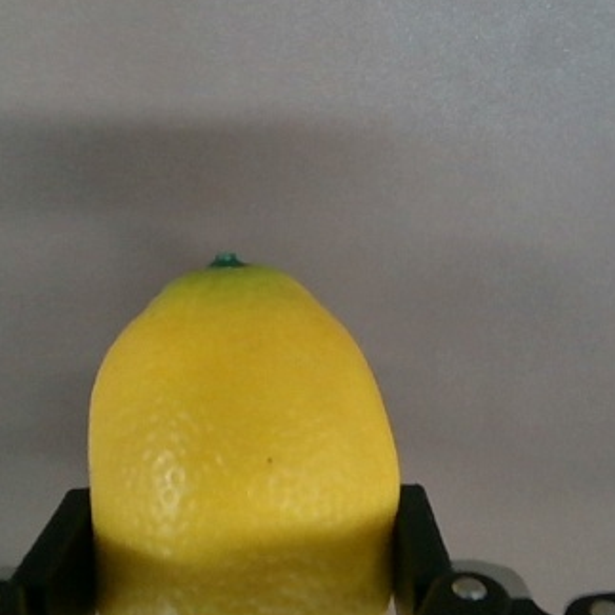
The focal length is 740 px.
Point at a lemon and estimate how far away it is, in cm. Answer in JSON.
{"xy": [244, 471], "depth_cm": 12.5}
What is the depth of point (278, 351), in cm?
13.8
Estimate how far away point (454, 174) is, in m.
0.233
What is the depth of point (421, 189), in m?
0.235
